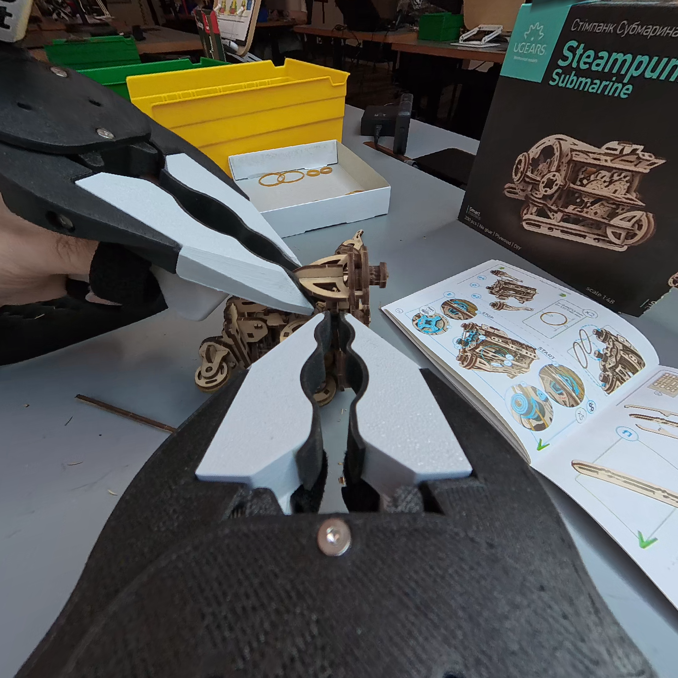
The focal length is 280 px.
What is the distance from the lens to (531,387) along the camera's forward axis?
18.4cm

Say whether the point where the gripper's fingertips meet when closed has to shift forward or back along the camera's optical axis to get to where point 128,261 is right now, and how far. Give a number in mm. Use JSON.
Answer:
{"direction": "back", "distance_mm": 26}

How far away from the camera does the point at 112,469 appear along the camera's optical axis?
173 millimetres

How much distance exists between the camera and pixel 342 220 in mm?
344

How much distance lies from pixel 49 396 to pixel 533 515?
11.39 inches

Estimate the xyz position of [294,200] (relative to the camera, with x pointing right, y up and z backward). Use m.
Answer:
(-0.061, 0.190, -0.390)

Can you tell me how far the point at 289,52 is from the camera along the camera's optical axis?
324.2 centimetres

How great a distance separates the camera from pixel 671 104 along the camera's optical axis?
17.3 centimetres

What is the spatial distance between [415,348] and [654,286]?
184 mm

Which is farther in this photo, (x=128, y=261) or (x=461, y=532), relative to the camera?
(x=128, y=261)

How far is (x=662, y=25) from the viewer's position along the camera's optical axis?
0.538 ft

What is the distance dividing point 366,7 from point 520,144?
7.750ft

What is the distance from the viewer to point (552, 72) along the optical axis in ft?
0.701

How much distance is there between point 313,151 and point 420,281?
310 millimetres

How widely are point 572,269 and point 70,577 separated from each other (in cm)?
40.9

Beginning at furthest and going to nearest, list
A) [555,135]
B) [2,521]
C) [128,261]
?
1. [555,135]
2. [2,521]
3. [128,261]

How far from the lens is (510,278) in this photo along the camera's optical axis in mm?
266

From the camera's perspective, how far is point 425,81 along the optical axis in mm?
1942

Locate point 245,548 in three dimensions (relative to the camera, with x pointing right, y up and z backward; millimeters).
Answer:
(-16, -36, -49)

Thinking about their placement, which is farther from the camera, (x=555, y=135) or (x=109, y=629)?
(x=555, y=135)

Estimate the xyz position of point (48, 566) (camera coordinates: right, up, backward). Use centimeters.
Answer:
(-14.7, -11.5, -14.4)

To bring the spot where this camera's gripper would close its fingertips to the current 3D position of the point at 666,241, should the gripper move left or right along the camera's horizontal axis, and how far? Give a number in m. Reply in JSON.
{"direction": "right", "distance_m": 0.231}

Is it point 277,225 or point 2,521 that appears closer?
point 2,521

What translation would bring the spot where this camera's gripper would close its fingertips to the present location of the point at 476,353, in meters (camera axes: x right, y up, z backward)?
(0.101, -0.024, -0.052)

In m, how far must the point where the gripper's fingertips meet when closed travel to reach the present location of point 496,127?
0.261

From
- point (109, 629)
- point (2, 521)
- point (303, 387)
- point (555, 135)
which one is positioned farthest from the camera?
point (555, 135)

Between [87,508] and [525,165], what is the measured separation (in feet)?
1.346
